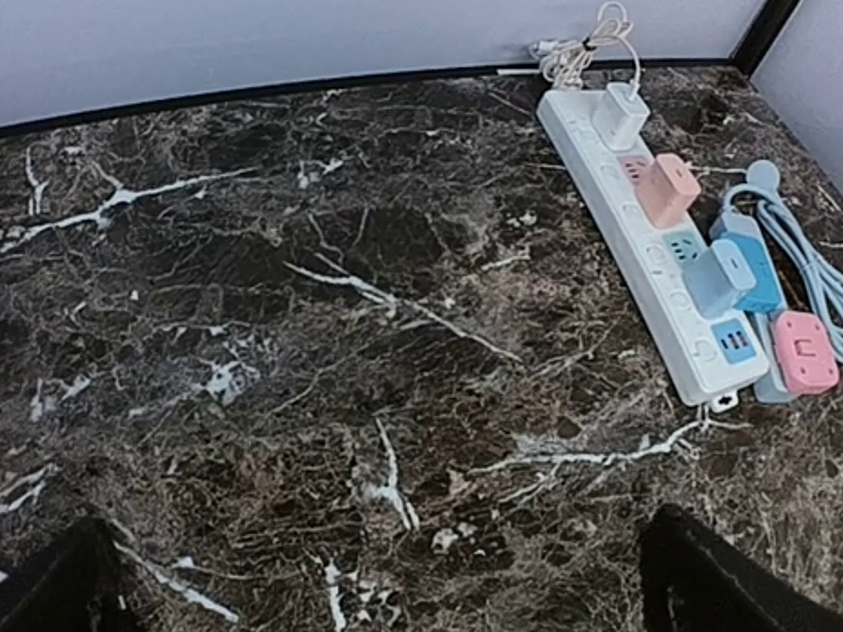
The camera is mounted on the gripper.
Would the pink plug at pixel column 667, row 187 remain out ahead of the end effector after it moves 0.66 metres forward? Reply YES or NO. NO.
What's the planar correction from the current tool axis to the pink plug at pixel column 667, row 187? Right 22.4 centimetres, down 6.5 centimetres.
